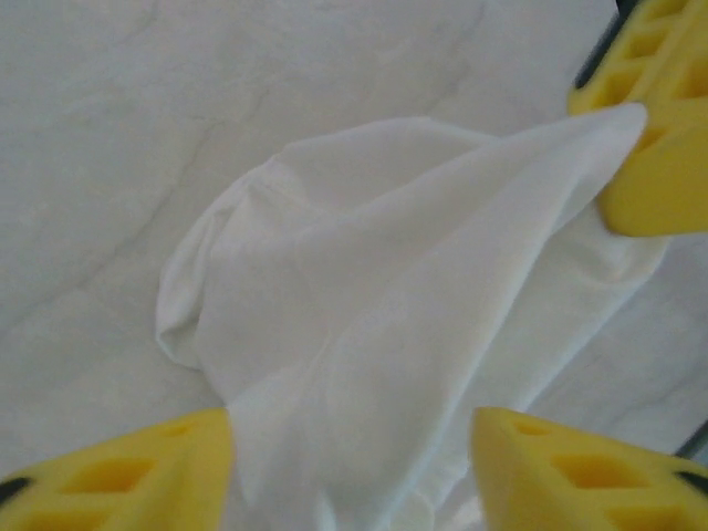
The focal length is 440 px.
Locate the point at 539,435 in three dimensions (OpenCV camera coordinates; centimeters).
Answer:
(3.4, 3.0, 7.6)

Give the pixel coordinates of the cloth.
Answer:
(387, 321)

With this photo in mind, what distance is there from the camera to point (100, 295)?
0.31 meters

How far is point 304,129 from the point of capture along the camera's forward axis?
39.0 centimetres

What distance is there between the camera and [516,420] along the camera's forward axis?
82 millimetres

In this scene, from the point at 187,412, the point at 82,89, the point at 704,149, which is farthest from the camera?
the point at 82,89

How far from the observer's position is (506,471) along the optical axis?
76mm

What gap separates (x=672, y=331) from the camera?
385mm

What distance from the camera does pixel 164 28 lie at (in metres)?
0.40

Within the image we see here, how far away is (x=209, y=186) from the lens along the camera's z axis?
0.36 meters

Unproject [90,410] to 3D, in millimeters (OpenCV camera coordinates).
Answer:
(-171, 96, 286)

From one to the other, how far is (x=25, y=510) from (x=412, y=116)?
0.41m

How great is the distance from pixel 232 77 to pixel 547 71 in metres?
0.33

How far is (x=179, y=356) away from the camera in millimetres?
307

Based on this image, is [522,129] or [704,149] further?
[522,129]

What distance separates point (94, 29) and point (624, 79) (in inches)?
17.45

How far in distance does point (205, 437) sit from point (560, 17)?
0.60 m

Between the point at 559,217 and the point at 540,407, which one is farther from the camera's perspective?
the point at 540,407
